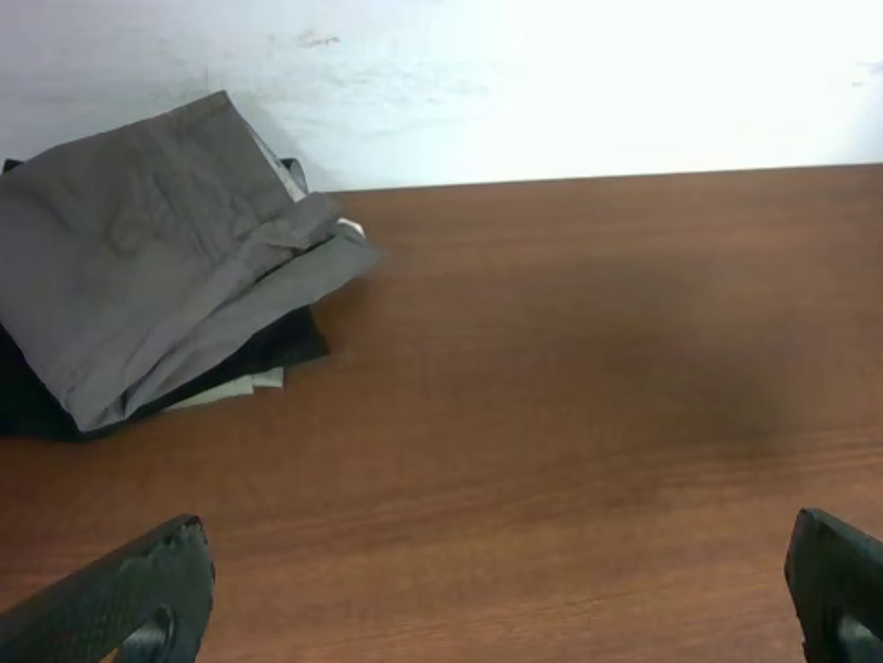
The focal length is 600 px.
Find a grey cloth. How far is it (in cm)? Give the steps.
Pixel: (144, 249)
Edge pixels: (6, 329), (268, 165)
Size in pixels = sqrt((268 - 6)^2 + (329 - 165)^2) = 309 px
Physical size: about 24.9 cm
Distance from the camera = focal length * physical size / size in pixels = 600 * 24.9 / 309 = 48.3 cm
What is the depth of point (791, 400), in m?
0.535
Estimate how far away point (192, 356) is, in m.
0.428
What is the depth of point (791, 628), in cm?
40.5
